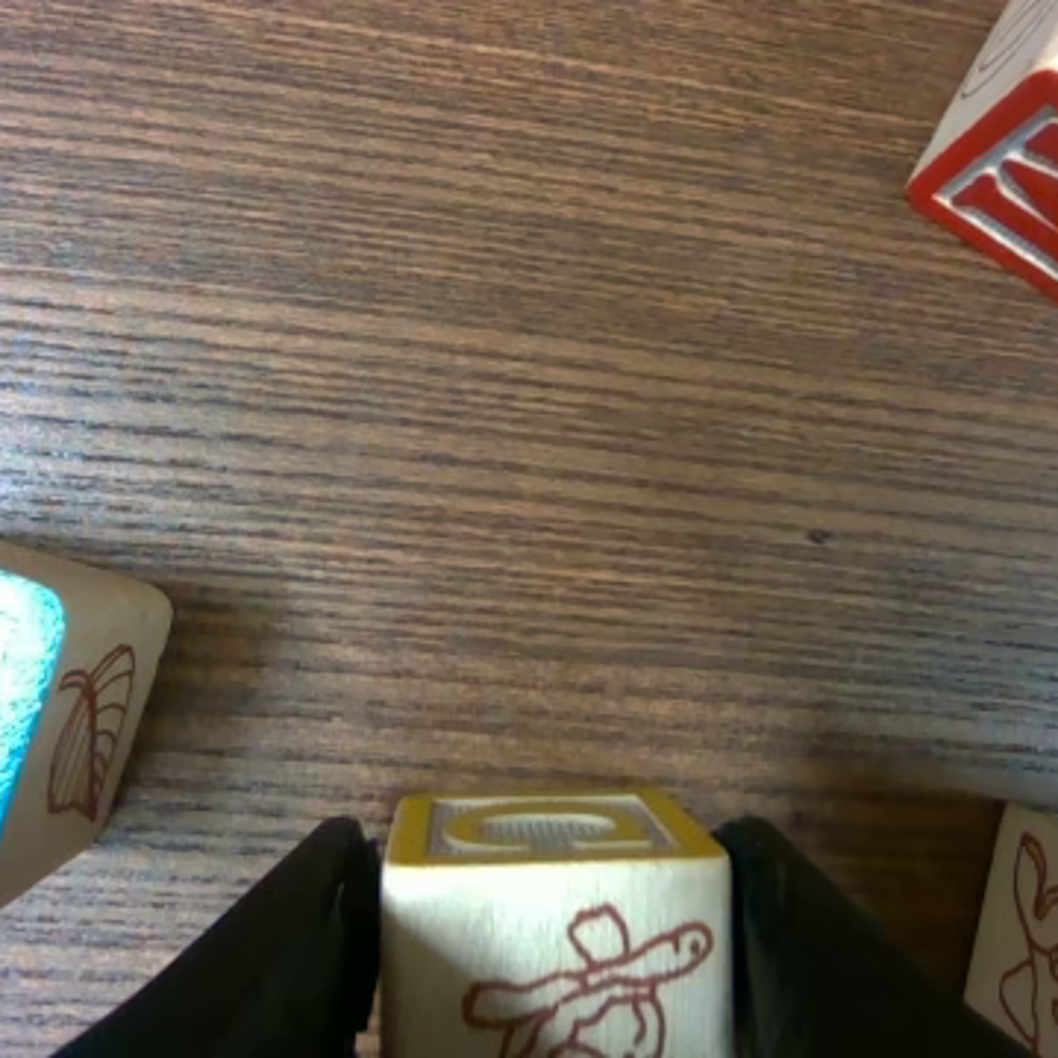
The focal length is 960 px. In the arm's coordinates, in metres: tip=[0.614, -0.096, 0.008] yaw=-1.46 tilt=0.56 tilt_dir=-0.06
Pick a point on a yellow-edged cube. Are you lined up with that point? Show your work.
Yellow-edged cube: pixel (556, 956)
Going straight down, the gripper lands at: (549, 869)
Offset right in the image ~ -0.001 m
Offset up in the image ~ -0.002 m
Image right, in the arm's axes = (cos(yaw), sin(yaw)) = (cos(-1.46), sin(-1.46)) = (0.111, -0.994)
Image up, in the arm's axes = (-sin(yaw), cos(yaw)) = (0.994, 0.111)
Move = offset right * image right + offset up * image up = -0.001 * (0.111, -0.994) + (-0.002) * (0.994, 0.111) = (-0.002, 0.001) m
Target = tip + move = (0.614, -0.096) + (-0.002, 0.001) = (0.612, -0.095) m
Distance to move = sqrt((-0.002)**2 + 0.001**2) = 0.002 m
Lined up (within 0.02 m)? 0.002 < 0.02, so yes
